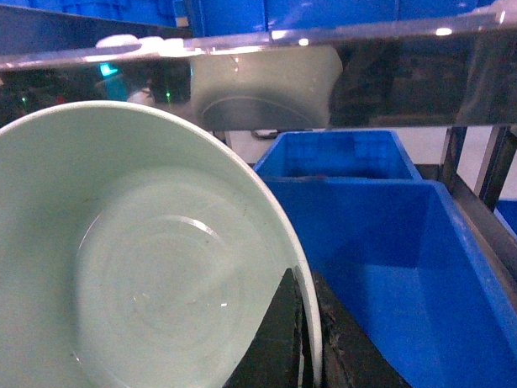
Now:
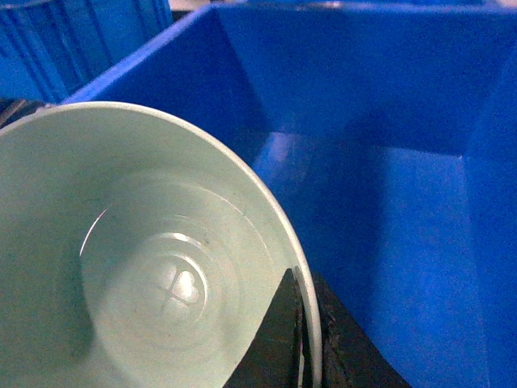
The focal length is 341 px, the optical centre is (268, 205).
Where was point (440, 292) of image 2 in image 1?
[414, 365]
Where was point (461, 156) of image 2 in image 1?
[415, 269]
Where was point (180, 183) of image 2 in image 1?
moved
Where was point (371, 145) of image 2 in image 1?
[354, 263]
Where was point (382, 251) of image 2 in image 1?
[371, 339]
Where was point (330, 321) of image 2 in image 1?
on the gripper
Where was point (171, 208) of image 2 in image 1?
moved
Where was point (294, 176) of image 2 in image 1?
hidden
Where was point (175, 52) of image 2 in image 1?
hidden
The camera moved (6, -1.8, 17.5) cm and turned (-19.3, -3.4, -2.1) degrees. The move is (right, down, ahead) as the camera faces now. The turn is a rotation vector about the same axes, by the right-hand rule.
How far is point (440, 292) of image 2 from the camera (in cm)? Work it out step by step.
Same point in image 1: (414, 365)
Lens distortion: small
Corrected for the turn = (414, 365) rotated by (19.3, 3.4, 2.1) degrees = (420, 247)
Shift in y = 247 − 292 = -45 px
Pixels from centre = 247 − 205 = 42 px
Depth = (focal length × move down − pixels from centre × move ahead) ÷ shift = (341 × (-1.8) − 42 × 17.5) ÷ (-45) = (-613.8 − 735) ÷ (-45) = -1348.8 ÷ (-45) = 30.0 cm
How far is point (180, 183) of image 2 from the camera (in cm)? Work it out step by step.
Same point in image 1: it moved, so can't triangulate
Depth by eye ≈ 11.8 cm
